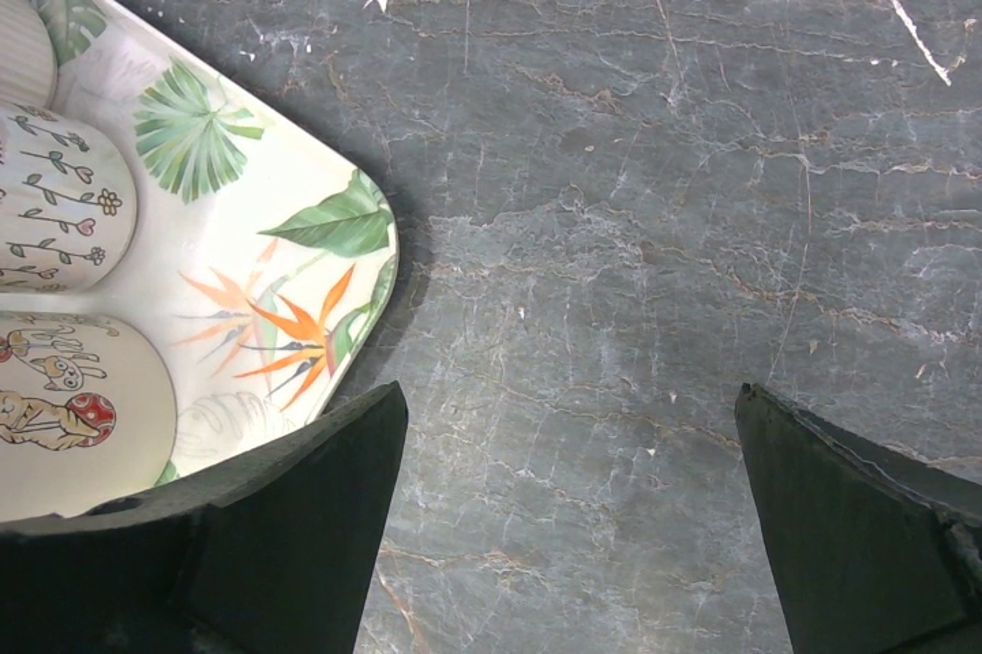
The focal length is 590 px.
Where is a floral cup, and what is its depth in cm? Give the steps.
Position in the image: (66, 177)
Edges: (68, 120), (68, 289)
Span in pixels = 289 − 120 = 169 px
Actual span ≈ 7.6 cm
Depth = focal length × actual span / span in pixels = 590 × 7.6 / 169 = 26.5 cm
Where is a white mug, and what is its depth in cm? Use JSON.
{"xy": [86, 384], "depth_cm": 24.4}
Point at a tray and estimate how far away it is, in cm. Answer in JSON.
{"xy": [251, 282], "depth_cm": 27.7}
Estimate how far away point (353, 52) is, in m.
0.273
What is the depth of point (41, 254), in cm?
25.1
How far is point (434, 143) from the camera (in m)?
0.263
